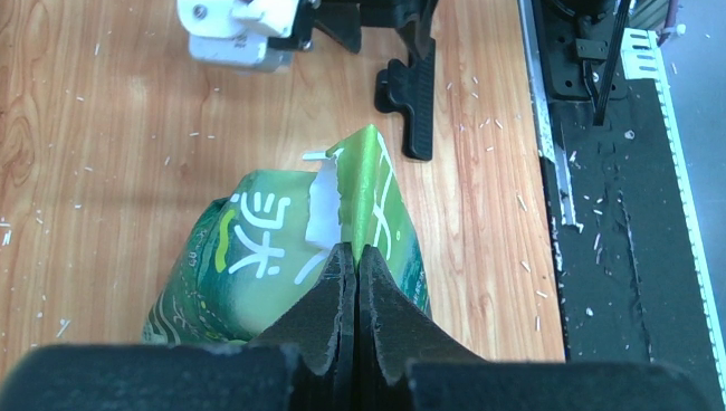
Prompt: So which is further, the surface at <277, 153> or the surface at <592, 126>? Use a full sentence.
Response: From the camera's viewpoint, the farther of the surface at <277, 153> and the surface at <592, 126> is the surface at <592, 126>.

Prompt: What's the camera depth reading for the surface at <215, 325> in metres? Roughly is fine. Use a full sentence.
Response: The distance between the lens and the surface at <215, 325> is 0.18 m.

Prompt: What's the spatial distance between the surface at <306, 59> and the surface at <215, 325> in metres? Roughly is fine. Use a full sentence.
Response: The estimated distance from the surface at <215, 325> to the surface at <306, 59> is 0.23 m.

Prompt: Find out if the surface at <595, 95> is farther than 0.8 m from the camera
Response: no

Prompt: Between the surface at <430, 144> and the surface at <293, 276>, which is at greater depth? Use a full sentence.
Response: From the camera's viewpoint, the farther of the surface at <430, 144> and the surface at <293, 276> is the surface at <430, 144>.

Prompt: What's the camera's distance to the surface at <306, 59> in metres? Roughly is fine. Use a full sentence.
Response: Looking through the camera, the surface at <306, 59> is about 0.35 m away.

